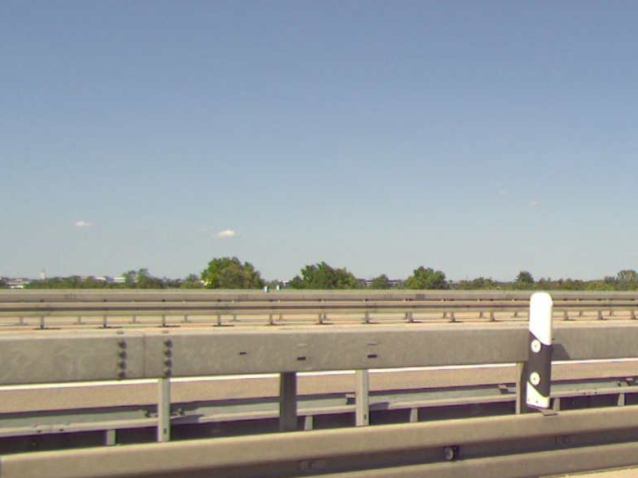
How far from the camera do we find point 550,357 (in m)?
4.08

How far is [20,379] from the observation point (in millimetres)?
3449

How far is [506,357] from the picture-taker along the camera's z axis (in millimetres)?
4046

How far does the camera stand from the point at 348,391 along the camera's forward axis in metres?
5.71

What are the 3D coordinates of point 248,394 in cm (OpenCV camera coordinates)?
(-48, 109, 610)

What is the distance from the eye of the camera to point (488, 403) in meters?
6.37

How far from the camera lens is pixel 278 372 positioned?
3.76 m

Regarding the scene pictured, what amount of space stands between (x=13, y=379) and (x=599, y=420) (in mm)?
6913

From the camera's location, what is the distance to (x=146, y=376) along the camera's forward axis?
359 cm

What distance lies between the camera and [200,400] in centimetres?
601

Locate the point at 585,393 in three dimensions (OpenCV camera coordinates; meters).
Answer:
(2.28, 1.28, 6.60)

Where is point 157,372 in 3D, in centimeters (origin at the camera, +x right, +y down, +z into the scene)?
(-64, 54, 355)

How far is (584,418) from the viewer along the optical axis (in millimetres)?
8811
